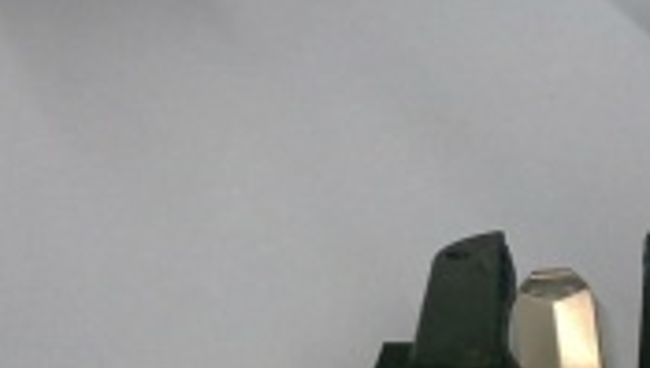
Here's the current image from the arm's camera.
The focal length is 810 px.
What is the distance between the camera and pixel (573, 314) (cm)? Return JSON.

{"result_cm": 11.4}

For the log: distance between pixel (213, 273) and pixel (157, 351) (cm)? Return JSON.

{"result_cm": 1.5}

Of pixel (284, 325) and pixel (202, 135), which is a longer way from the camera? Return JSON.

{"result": "pixel (202, 135)"}

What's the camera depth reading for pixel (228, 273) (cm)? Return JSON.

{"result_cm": 13.8}

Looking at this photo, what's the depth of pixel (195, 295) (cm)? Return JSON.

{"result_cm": 13.7}

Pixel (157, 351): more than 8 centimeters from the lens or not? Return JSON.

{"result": true}

